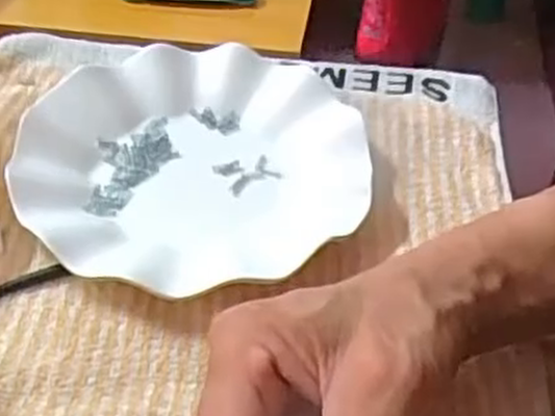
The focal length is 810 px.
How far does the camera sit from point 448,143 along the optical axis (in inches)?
18.50

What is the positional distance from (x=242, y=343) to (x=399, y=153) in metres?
0.221

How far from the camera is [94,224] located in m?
0.403

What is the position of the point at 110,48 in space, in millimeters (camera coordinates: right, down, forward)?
(-111, -106, 528)

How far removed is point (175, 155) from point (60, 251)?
0.100 meters

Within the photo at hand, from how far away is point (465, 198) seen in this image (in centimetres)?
43.7

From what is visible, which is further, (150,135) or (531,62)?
(531,62)

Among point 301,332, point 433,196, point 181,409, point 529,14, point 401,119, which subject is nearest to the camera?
point 301,332

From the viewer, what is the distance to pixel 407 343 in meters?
0.270

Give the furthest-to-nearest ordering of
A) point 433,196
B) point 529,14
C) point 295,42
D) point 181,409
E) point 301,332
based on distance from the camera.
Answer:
point 529,14 > point 295,42 > point 433,196 > point 181,409 > point 301,332

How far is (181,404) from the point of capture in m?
0.340

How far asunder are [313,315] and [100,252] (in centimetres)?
14.4

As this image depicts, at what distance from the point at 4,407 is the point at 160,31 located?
317 millimetres

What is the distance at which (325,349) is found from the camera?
0.900ft

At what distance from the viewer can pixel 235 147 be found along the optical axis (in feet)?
1.494

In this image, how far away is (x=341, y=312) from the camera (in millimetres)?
280

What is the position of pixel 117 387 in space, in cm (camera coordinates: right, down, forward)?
(-6.9, 7.7, 34.8)

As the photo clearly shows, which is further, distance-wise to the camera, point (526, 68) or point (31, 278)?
point (526, 68)

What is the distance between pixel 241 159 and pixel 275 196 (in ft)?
0.104

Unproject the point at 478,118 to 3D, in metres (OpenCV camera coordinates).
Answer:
(0.116, -0.053, 0.487)

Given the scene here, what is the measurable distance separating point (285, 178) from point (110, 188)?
0.094 metres

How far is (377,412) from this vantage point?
0.850 feet
